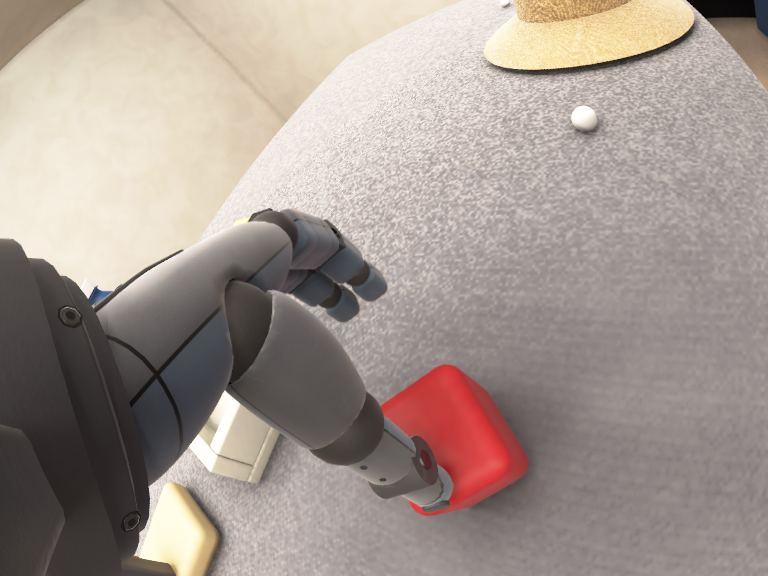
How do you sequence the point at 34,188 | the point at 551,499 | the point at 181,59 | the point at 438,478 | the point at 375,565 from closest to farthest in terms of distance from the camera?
the point at 438,478
the point at 551,499
the point at 375,565
the point at 34,188
the point at 181,59

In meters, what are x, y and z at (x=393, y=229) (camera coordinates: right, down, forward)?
(0.009, -0.052, 0.313)

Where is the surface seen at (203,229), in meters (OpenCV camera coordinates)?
(-2.101, -0.681, 3.698)

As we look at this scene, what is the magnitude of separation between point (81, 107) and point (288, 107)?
267.3 cm

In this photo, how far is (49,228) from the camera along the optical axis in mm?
2338

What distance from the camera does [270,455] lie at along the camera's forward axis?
245 millimetres

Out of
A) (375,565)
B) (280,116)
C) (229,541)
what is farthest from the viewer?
(280,116)

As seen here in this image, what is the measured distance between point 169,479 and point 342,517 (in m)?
0.268

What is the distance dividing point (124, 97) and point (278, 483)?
4416mm

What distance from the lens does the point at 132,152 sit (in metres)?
2.958

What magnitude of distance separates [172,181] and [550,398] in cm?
423.6

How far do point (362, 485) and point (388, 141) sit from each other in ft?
1.276

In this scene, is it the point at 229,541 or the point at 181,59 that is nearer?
the point at 229,541

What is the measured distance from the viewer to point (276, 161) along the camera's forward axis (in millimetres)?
701

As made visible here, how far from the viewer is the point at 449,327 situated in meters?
0.221

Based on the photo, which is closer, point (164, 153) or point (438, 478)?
point (438, 478)

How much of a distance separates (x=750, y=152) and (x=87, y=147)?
435.6 centimetres

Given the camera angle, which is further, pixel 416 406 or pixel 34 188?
pixel 34 188

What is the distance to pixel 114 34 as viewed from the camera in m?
2.470

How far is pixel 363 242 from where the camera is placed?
12.98 inches

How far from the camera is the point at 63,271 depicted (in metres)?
2.485

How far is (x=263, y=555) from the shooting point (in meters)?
0.194

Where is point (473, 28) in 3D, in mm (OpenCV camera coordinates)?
(173, -503, 539)
